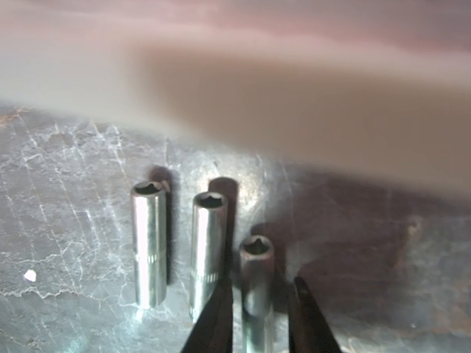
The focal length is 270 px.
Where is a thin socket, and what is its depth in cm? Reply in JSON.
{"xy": [257, 249], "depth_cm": 9.2}
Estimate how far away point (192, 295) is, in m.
0.099
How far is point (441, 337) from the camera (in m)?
0.089
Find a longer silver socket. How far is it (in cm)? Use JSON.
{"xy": [147, 193], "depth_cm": 9.5}
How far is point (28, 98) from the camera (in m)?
0.111
